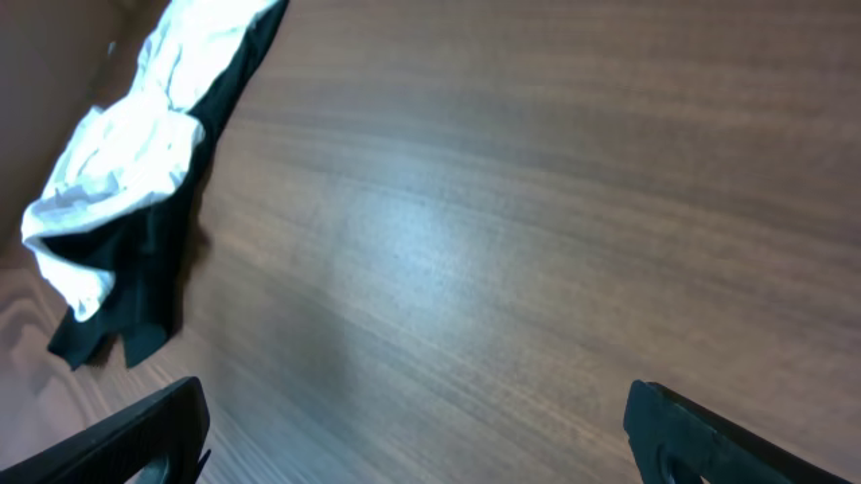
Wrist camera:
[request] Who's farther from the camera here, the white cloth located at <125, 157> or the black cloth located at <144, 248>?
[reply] The white cloth.
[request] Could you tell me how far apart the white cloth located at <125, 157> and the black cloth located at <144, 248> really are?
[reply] 6.1 inches.
